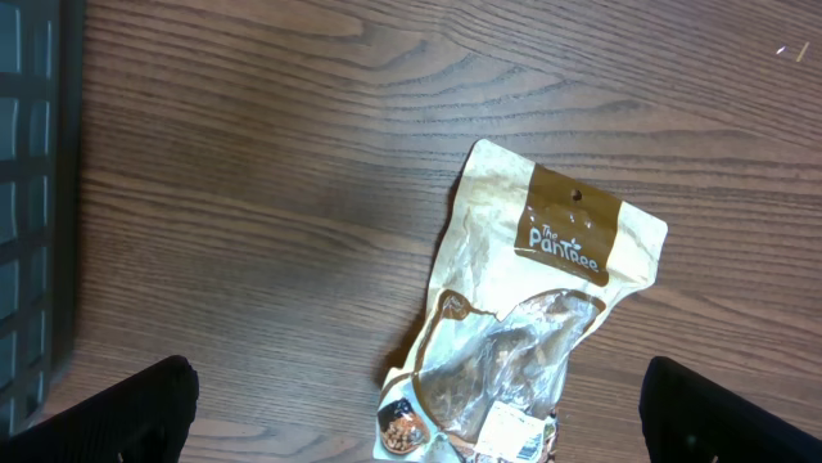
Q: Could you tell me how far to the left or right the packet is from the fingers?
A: right: 9 centimetres
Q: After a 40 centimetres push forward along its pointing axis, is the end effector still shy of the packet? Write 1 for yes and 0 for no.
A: 0
